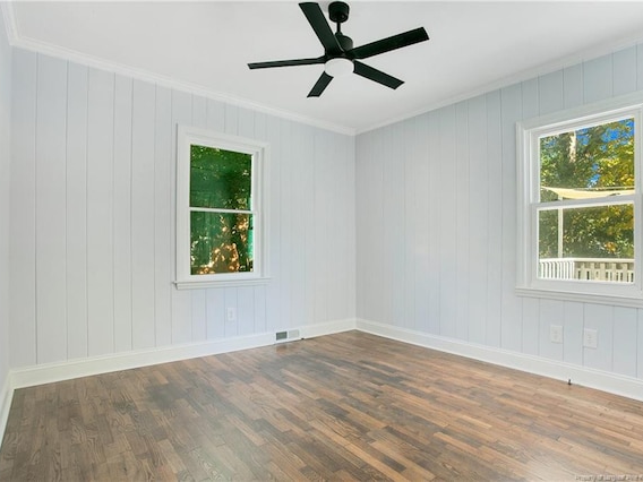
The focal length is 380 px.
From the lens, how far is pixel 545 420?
92.1 inches

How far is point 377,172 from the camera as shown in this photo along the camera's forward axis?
4822mm

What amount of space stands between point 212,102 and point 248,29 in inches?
51.5

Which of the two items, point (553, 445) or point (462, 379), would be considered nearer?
point (553, 445)

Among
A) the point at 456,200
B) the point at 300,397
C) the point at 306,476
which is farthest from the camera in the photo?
the point at 456,200

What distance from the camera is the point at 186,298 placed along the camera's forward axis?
3727 mm

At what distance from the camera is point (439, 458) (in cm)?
191

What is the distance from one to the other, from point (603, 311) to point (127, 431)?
3.43 m

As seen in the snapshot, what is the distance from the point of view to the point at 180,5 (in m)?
2.49

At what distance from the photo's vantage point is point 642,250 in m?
2.66

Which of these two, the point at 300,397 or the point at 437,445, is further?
the point at 300,397

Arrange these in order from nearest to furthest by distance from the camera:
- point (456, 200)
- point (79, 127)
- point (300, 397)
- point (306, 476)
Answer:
point (306, 476) → point (300, 397) → point (79, 127) → point (456, 200)

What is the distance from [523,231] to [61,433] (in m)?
3.70

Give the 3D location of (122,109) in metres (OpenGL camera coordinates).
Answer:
(-1.76, 1.17, -3.42)

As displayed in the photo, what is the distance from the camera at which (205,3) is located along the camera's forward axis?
2.47 meters

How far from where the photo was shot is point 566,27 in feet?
8.58

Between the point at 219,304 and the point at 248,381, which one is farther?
the point at 219,304

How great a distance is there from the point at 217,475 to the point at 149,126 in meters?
3.00

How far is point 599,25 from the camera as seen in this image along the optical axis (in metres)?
2.58

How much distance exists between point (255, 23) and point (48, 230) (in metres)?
2.27

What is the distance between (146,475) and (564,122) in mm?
3782

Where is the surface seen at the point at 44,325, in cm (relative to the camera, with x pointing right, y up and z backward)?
(-217, -66, -304)

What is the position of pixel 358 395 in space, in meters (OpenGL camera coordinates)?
(0.27, -1.13, -2.76)
